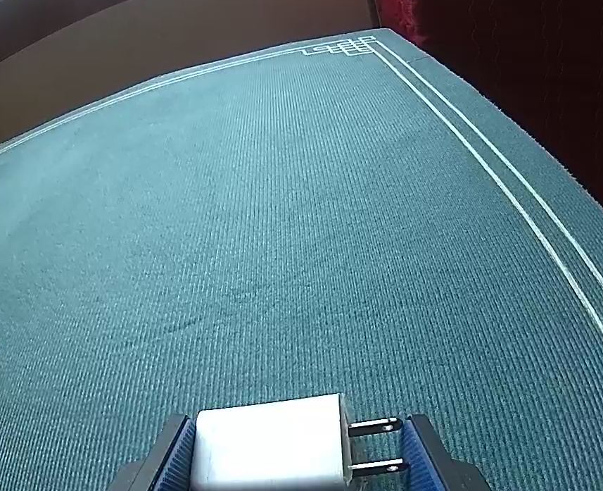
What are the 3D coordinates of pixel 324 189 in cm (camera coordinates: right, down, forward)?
(1.2, -3.0, 22.9)

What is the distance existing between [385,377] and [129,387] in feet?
0.318

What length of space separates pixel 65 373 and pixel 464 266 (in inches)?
6.97

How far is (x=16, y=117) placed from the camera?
683mm

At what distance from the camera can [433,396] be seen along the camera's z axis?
0.128 m

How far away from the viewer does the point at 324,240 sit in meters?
0.197

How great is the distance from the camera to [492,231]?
7.21 inches

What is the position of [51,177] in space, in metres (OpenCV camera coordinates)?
(-0.221, -0.067, 0.338)

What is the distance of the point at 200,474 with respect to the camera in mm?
101

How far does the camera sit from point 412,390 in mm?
131

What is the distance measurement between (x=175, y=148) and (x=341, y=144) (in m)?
0.127

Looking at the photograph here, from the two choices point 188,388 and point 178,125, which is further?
point 178,125

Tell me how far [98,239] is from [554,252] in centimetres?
24.1

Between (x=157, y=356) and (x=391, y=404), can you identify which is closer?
(x=391, y=404)

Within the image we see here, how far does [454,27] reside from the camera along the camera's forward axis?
43.9 centimetres

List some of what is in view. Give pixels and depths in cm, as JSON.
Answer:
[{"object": "white charger plug", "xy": [269, 466], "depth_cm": 9.9}]

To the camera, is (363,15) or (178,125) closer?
(178,125)

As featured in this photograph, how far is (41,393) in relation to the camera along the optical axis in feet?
0.517
